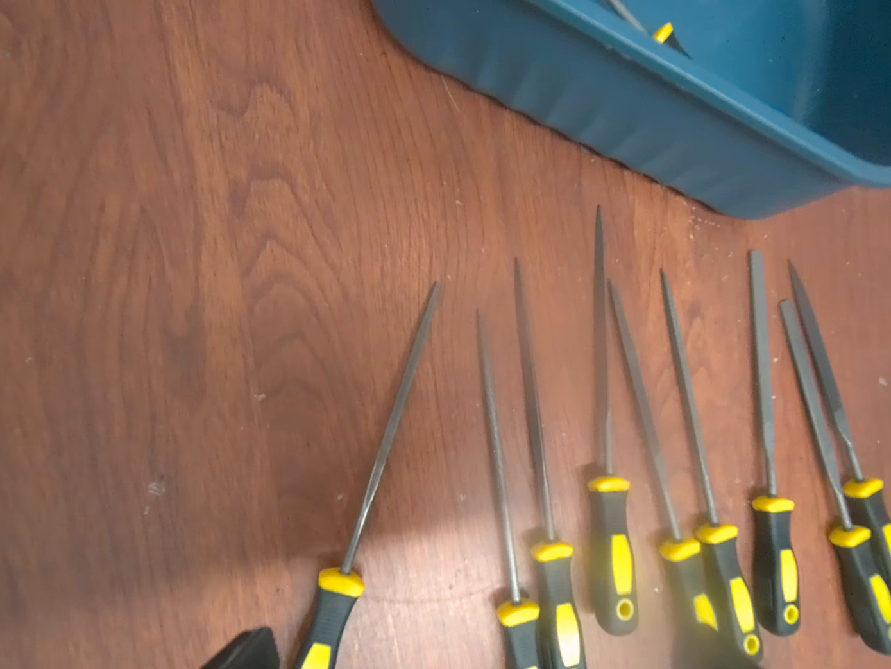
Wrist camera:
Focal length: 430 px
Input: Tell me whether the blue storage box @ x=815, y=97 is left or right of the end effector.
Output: Right
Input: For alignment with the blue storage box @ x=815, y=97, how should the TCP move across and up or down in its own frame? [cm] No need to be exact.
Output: 17 centimetres right, then 11 centimetres up
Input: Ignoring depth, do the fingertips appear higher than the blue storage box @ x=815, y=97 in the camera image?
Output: No
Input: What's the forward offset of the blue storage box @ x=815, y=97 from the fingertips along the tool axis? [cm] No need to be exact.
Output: 20 centimetres
